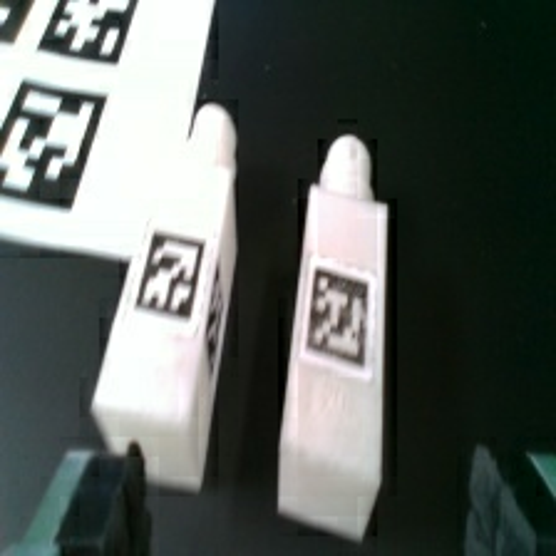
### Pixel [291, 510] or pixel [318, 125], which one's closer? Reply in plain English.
Of the two, pixel [318, 125] and pixel [291, 510], the one nearest the camera is pixel [291, 510].

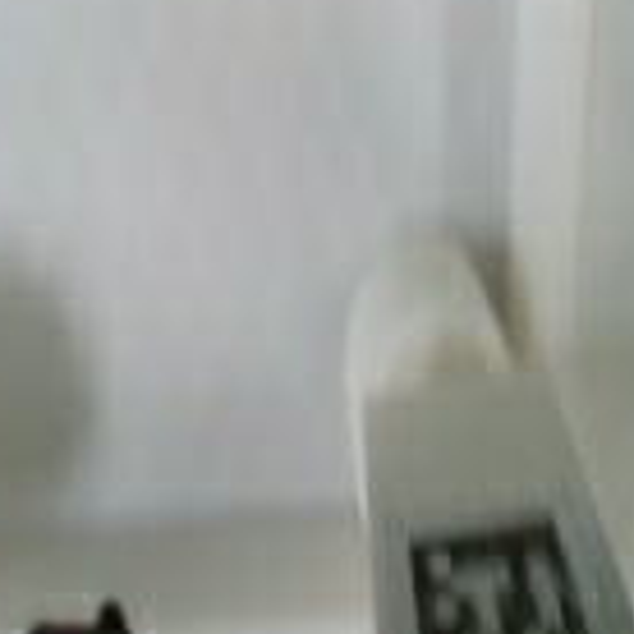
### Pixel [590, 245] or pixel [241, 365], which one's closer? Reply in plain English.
Of the two, pixel [241, 365] and pixel [590, 245], the one nearest the camera is pixel [590, 245].

